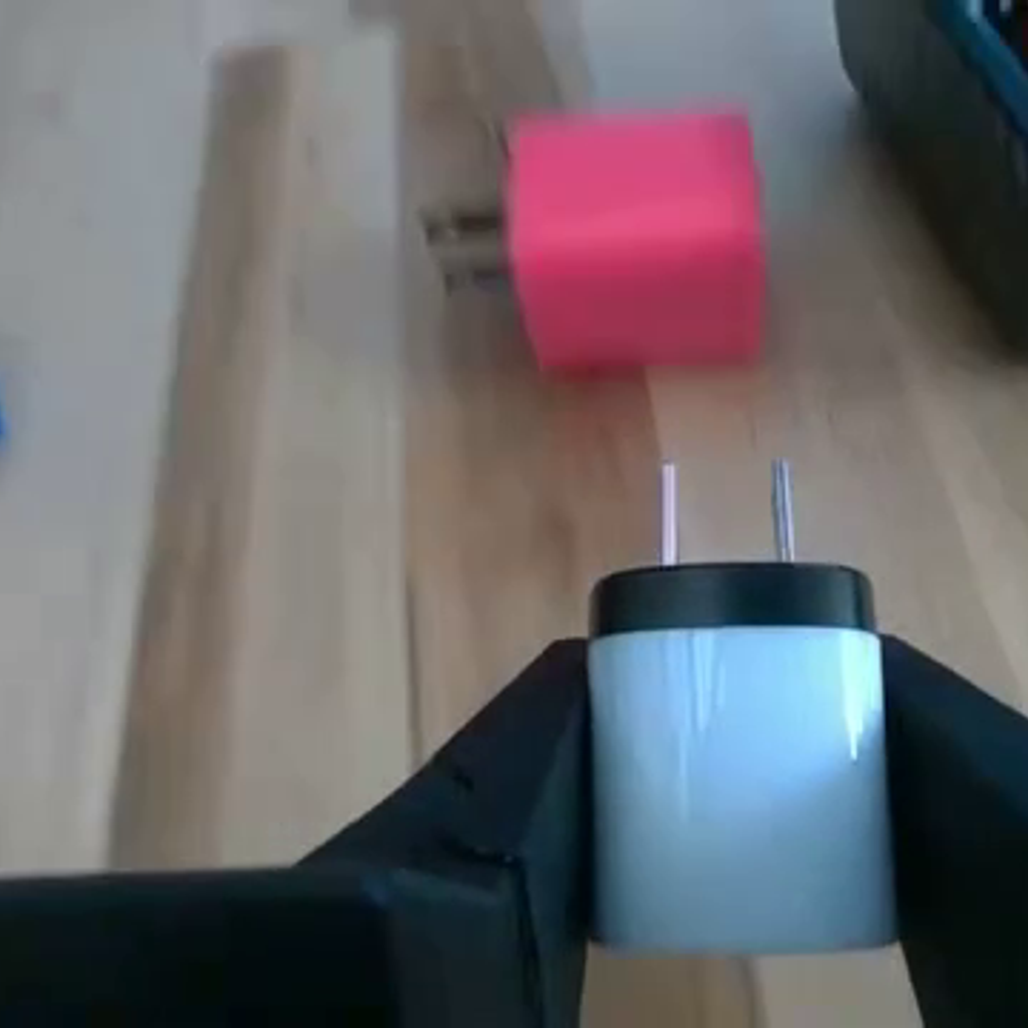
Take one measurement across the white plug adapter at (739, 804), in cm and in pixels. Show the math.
Physical size ~ 3.3 cm
Edge pixels: (730, 563), (746, 951)
Apparent size = sqrt((746 - 730)**2 + (951 - 563)**2) = 388 px
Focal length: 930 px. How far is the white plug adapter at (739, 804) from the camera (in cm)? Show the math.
Distance from the camera = focal length * physical size / apparent size = 930 * 3.3 / 388 = 7.9 cm
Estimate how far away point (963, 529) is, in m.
0.15
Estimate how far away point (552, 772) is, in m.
0.07
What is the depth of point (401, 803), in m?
0.07
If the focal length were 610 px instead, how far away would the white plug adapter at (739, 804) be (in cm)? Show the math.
Distance from the camera = focal length * physical size / apparent size = 610 * 3.3 / 388 = 5.2 cm
